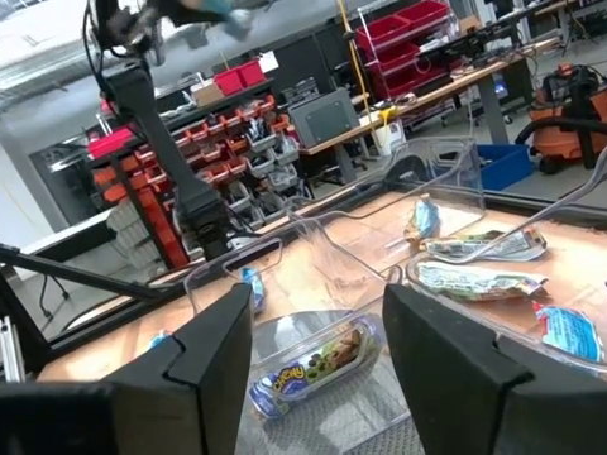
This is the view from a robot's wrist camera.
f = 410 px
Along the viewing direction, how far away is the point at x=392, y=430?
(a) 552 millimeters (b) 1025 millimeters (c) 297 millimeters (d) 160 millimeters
(c) 297 millimeters
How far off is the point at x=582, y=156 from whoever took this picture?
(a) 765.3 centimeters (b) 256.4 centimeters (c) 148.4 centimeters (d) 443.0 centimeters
(b) 256.4 centimeters
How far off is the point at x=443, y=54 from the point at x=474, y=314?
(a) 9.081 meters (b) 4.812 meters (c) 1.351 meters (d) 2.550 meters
(b) 4.812 meters
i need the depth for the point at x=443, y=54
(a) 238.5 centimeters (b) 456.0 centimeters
(b) 456.0 centimeters
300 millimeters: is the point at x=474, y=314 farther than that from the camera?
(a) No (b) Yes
(b) Yes
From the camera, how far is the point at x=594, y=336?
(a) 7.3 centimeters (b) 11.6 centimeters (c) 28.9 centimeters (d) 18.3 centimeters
(c) 28.9 centimeters
